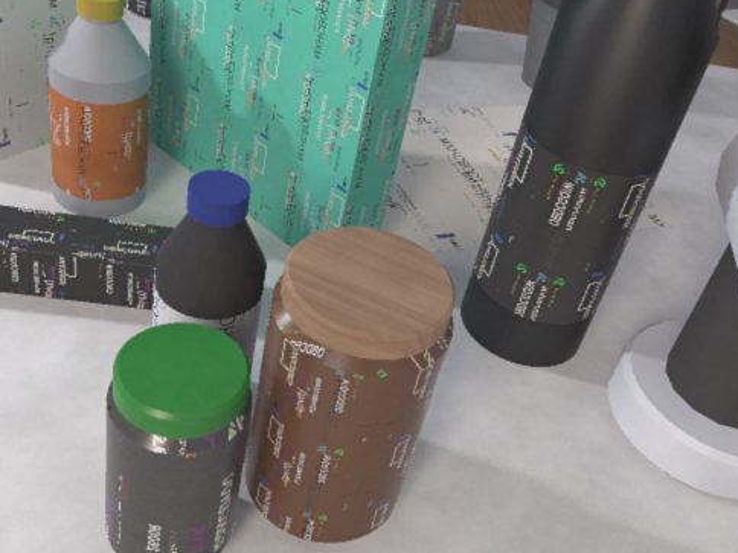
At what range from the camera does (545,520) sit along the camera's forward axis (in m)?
0.498

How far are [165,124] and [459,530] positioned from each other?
0.396 m

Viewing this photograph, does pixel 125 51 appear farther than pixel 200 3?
No

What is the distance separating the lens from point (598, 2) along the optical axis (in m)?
0.458

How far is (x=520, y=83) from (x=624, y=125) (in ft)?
1.575

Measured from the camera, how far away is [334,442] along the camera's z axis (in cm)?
40.5

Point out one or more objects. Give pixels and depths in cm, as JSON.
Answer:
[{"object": "bottle", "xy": [99, 108], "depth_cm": 57.6}, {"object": "jar", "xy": [176, 447], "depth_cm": 36.8}]

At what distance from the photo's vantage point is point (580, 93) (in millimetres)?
478

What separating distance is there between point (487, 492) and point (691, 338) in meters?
0.156

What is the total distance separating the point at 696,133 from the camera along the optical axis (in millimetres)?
925

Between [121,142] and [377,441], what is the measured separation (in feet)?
1.009

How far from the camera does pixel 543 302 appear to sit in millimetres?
559

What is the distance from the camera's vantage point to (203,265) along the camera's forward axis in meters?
0.427

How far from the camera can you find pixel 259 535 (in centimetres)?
45.7

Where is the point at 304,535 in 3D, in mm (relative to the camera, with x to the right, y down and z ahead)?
(-33, 131, 451)

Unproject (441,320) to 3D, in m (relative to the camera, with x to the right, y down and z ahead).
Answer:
(0.032, 0.019, 0.385)
